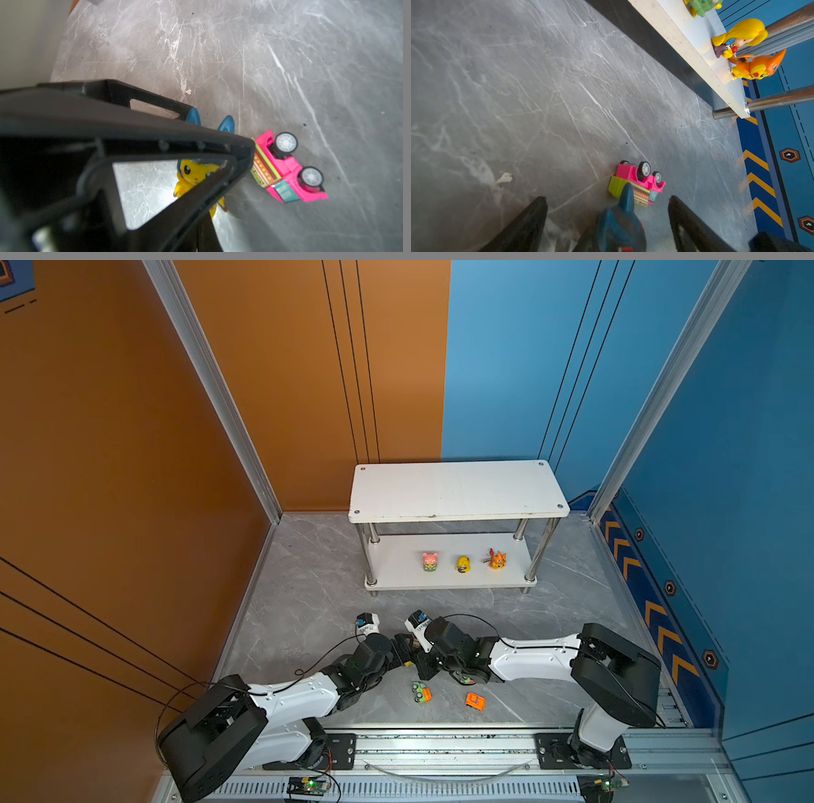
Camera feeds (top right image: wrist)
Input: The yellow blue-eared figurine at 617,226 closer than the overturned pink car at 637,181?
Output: yes
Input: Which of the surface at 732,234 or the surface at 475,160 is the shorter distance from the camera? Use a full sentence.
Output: Between the surface at 732,234 and the surface at 475,160, the lens is nearest to the surface at 475,160.
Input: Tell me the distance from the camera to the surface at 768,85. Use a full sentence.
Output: The surface at 768,85 lies at roughly 57 centimetres from the camera.
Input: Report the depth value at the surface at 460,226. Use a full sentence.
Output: From the viewpoint of this photo, the surface at 460,226 is 7 centimetres away.
